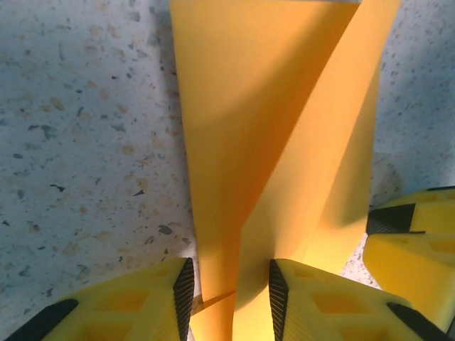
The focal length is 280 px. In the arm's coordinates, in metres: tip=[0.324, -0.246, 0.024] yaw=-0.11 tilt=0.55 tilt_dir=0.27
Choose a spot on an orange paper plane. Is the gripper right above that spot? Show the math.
Orange paper plane: at (270, 106)
Spot straight below the gripper: (214, 253)
Gap right in the picture ≈ 0.021 m
Gap up in the picture ≈ 0.053 m
Picture right, in the arm's axes = (cos(yaw), sin(yaw)) = (cos(-0.11), sin(-0.11)) = (0.994, -0.110)
Picture up, in the arm's axes = (-sin(yaw), cos(yaw)) = (0.110, 0.994)
Move = gap right · picture right + gap up · picture up = 0.021 · (0.994, -0.110) + 0.053 · (0.110, 0.994) = (0.027, 0.050) m
Target = tip + move = (0.324, -0.246) + (0.027, 0.050) = (0.351, -0.196) m
Length of the move = √(0.027² + 0.050²) = 0.057 m
Lined up (within 0.02 m)? 0.057 ≥ 0.02, so no
